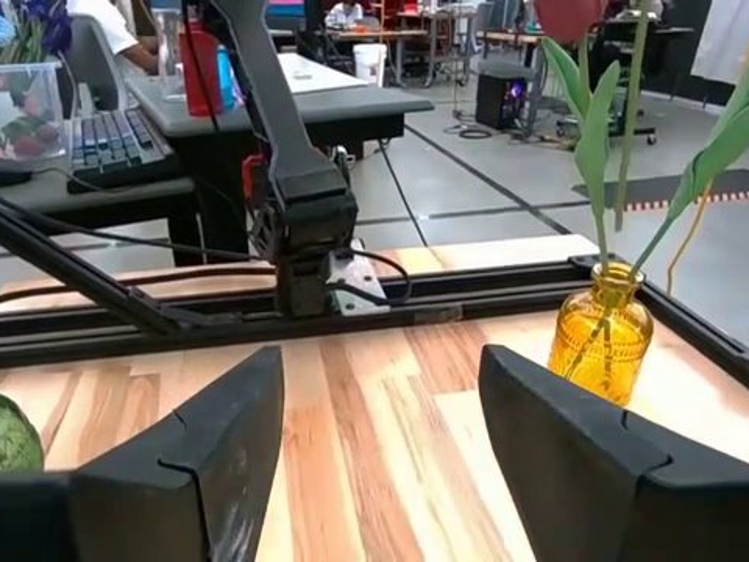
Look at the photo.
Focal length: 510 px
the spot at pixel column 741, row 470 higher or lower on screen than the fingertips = lower
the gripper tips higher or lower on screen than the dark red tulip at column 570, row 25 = lower
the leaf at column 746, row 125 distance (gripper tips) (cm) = 31.5
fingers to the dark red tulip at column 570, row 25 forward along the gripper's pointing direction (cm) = 22.2
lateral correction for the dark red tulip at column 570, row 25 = right
